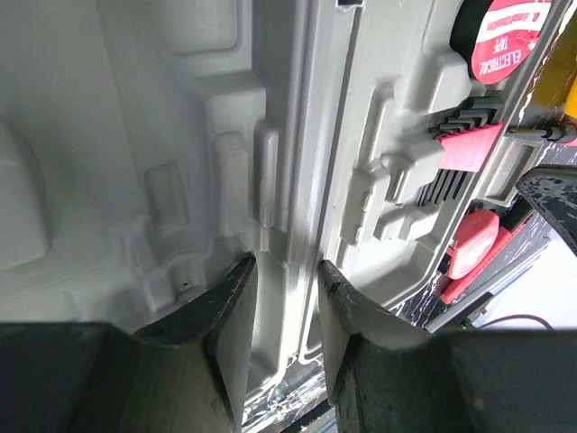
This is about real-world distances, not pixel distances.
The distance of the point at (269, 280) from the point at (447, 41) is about 11.8 centimeters.
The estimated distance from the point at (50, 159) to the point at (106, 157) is 1.2 centimeters.
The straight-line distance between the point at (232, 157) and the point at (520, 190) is 13.7 centimeters.
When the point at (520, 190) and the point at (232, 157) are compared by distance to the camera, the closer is the point at (232, 157).
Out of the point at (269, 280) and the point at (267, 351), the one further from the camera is the point at (267, 351).
